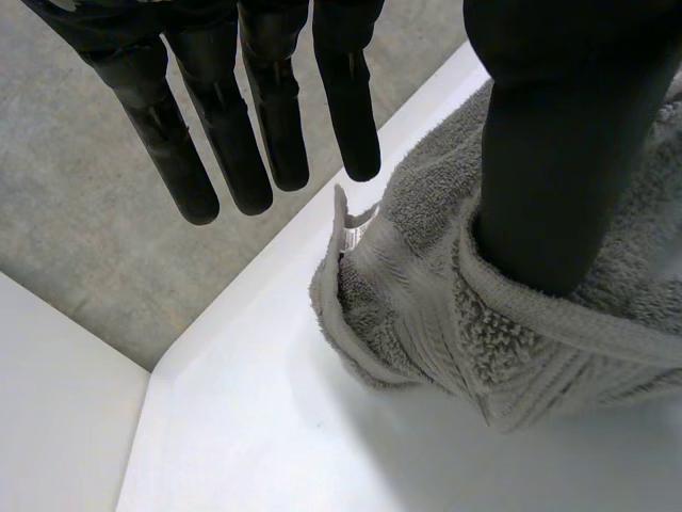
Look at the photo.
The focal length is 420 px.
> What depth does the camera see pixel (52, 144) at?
Maybe 55.1 cm.
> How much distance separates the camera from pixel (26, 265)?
57.4 cm.
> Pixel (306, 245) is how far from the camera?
Around 53.4 cm.
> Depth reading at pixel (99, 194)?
Depth: 58.1 cm.
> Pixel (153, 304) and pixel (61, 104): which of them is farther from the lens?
It's pixel (153, 304).
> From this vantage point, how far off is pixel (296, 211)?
Estimated at 66.7 cm.
